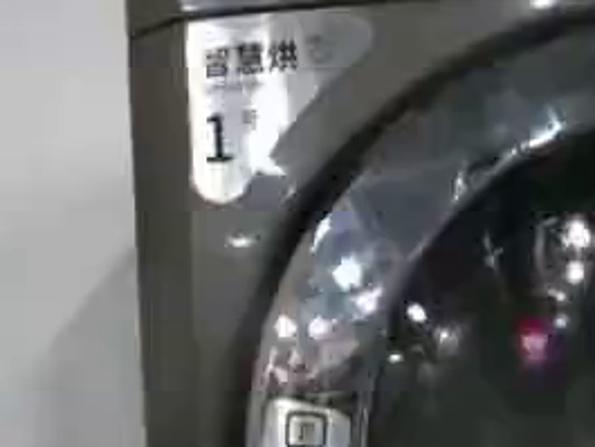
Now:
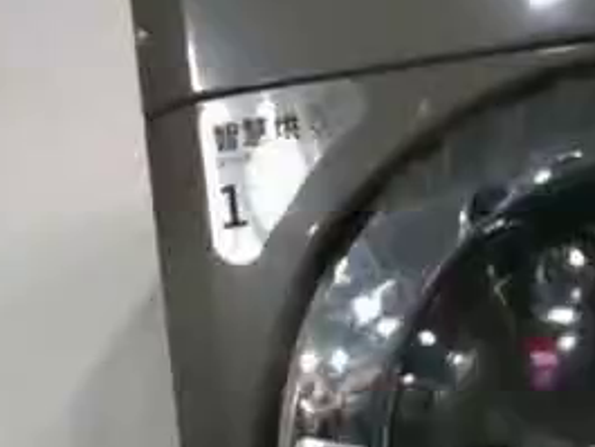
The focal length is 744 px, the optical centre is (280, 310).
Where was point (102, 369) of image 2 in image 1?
[74, 324]
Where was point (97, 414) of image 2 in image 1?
[66, 370]
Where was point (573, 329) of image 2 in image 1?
[568, 308]
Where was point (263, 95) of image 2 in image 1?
[260, 18]
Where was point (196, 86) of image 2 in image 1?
[187, 4]
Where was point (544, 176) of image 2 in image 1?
[555, 131]
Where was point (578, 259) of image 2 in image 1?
[579, 232]
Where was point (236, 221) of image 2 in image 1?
[221, 155]
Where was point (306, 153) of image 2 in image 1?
[302, 86]
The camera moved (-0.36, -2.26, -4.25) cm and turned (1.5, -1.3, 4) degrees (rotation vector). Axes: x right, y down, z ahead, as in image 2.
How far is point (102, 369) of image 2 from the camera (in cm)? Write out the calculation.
Match in image 1: (74, 324)
Lens distortion: small
With the camera's turn undone = (74, 324) rotated by (-1.5, 1.3, -4) degrees = (94, 357)
Parallax in y = 357 − 369 = -12 px
Pixels from centre = 357 − 310 = 47 px
Depth = (focal length × move down − pixels from centre × move ahead) / parallax = (744 × (-2.26) − 47 × (-4.25)) / (-12) = (-1681.44 − (-199.75)) / (-12) = -1481.69 / (-12) = 123.5 cm
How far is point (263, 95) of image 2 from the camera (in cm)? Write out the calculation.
Match in image 1: (260, 18)
Lens distortion: small
With the camera's turn undone = (260, 18) rotated by (-1.5, 1.3, -4) degrees = (258, 42)
Parallax in y = 42 − 95 = -53 px
Pixels from centre = 42 − 310 = -268 px
Depth = (focal length × move down − pixels from centre × move ahead) / parallax = (744 × (-2.26) − (-268) × (-4.25)) / (-53) = (-1681.44 − 1139) / (-53) = -2820.44 / (-53) = 53.2 cm
